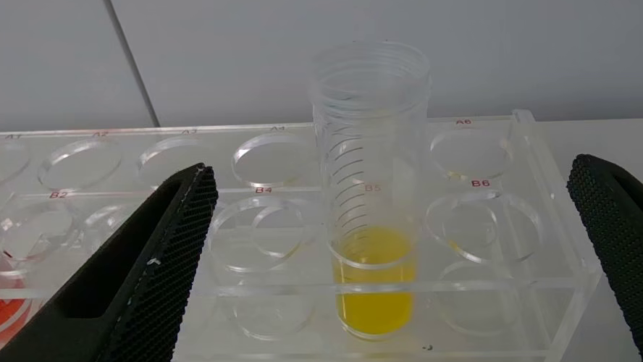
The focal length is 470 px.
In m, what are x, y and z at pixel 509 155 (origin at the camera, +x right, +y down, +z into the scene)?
(0.069, -0.009, 0.168)

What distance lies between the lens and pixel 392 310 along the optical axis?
6.00 inches

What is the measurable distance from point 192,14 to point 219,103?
0.059 metres

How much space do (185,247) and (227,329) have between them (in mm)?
104

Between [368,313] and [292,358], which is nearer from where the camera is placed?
[368,313]

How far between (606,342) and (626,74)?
0.191 m

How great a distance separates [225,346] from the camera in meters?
0.191

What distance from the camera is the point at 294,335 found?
0.192 meters

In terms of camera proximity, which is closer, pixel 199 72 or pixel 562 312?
pixel 562 312

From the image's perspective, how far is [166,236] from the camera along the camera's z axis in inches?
3.80

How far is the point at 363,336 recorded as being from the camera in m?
0.163

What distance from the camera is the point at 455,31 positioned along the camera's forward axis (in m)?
0.277

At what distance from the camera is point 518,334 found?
18.1 cm

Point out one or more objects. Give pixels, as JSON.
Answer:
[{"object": "yellow-pigment tube", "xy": [370, 195]}]

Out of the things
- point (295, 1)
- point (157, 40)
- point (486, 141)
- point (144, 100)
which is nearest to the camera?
point (486, 141)

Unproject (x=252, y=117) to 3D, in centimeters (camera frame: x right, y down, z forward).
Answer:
(-4.6, -4.2, 32.3)

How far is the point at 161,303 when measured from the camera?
9.1 cm

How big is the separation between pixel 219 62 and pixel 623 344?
261 mm
